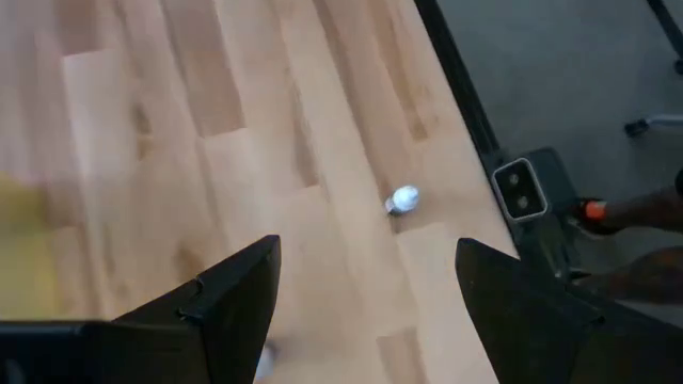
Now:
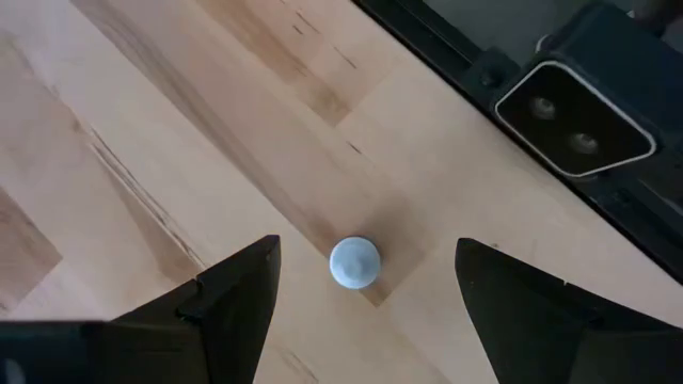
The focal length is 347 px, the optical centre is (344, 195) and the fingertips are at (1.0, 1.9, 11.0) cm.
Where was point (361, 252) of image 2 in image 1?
[412, 195]
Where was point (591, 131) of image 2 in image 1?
[528, 196]
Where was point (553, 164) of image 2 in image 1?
[506, 209]
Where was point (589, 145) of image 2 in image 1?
[525, 204]
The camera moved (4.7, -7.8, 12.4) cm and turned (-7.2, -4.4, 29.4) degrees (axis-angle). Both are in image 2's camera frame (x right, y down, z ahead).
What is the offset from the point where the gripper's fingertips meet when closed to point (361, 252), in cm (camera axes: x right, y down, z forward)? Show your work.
In image 1: (412, 195)
Lens distortion: small
Without the rotation = (412, 195) rotated by (7.2, 4.4, -29.4) degrees = (420, 111)
Shift in y = 111 - 252 = -141 px
Pixels from centre = 111 - 195 = -84 px
Depth = (focal length · move down - pixels from centre · move ahead) / shift = (347 · (-7.8) - (-84) · 12.4) / (-141) = (-2706.6 - (-1041.6)) / (-141) = -1665 / (-141) = 11.8 cm
Right of the camera = (x - centre x) · depth / focal length = (361 - 344) · 11.8 / 347 = 0.6 cm
Down from the camera = (y - centre y) · depth / focal length = (252 - 195) · 11.8 / 347 = 1.9 cm
From the fingertips = (right, down, depth) - fingertips = (0.6, 1.9, 11.8) - (1.0, 1.9, 11.0) = (-0.4, 0.0, 0.8) cm
If I closed now, would that point be between the fingertips? maybe
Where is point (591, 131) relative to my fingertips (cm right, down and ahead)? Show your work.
In image 1: (528, 196)
Lens distortion: small
Without the rotation = (528, 196) rotated by (7.2, 4.4, -29.4) degrees = (531, 49)
Shift in y = 49 - 131 = -82 px
Pixels from centre = 49 - 195 = -146 px
Depth = (focal length · move down - pixels from centre · move ahead) / shift = (347 · (-7.8) - (-146) · 12.4) / (-82) = (-2706.6 - (-1810.4)) / (-82) = -896.2 / (-82) = 10.9 cm
Right of the camera ≈ 7.9 cm
Down from the camera ≈ -2.0 cm
From the fingertips = (right, down, depth) - fingertips = (7.9, -2.0, 10.9) - (1.0, 1.9, 11.0) = (6.9, -3.9, -0.1) cm
If I closed now, would that point be between the fingertips? no
